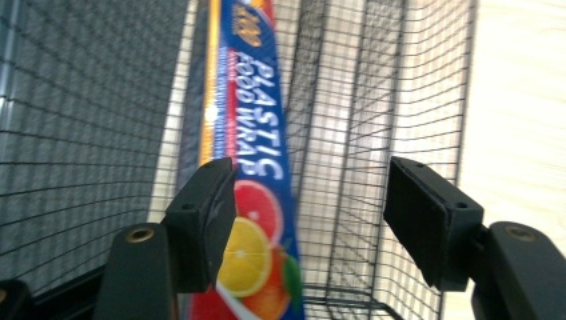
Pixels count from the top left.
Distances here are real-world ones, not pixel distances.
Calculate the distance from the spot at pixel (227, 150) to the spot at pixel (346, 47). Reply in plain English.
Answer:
I'd say 0.253 m.
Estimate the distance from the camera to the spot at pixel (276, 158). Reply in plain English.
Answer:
It's roughly 0.155 m from the lens.
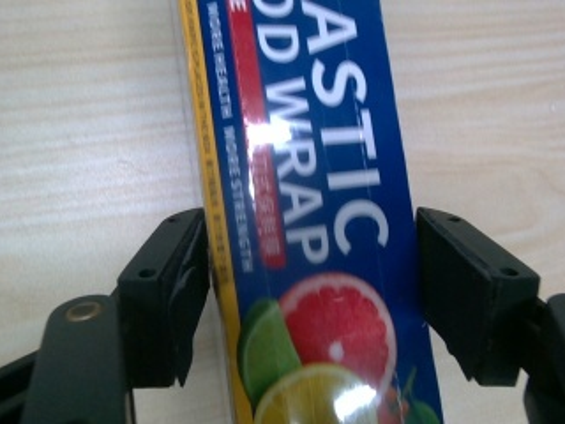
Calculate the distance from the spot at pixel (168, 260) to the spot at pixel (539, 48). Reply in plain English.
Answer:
I'd say 0.183 m.
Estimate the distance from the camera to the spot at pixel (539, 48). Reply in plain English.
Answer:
It's roughly 0.169 m from the lens.
